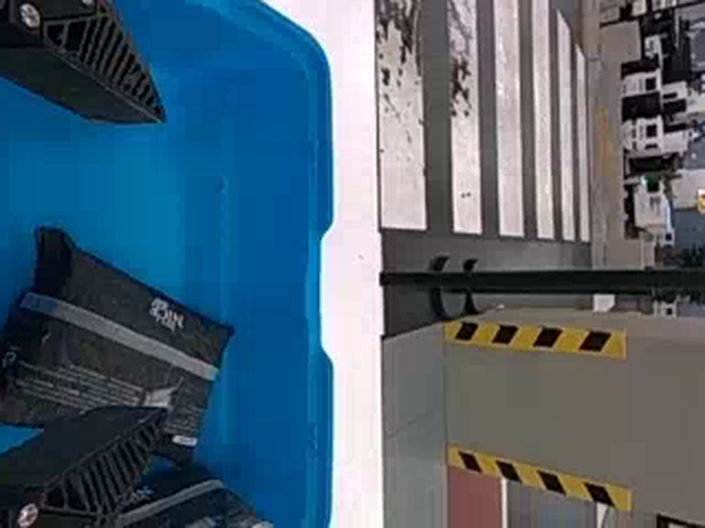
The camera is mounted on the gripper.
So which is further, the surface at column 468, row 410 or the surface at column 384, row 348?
The surface at column 468, row 410
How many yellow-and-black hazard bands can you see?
There are two.
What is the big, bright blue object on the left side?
It is a blue plastic bin.
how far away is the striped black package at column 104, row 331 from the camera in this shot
0.25 m
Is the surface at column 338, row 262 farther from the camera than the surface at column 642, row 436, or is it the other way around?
The surface at column 642, row 436
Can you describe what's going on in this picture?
A black gripper is reaching into a blue plastic bin that holds dark packages with grey stripes. Beyond the bin, the view looks turned on its side, showing a floor with broad white stripes and a pale surface marked with hazard bands. Some white and black equipment is visible in the background.
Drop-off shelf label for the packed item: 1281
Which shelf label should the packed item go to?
Shelf label 1281.
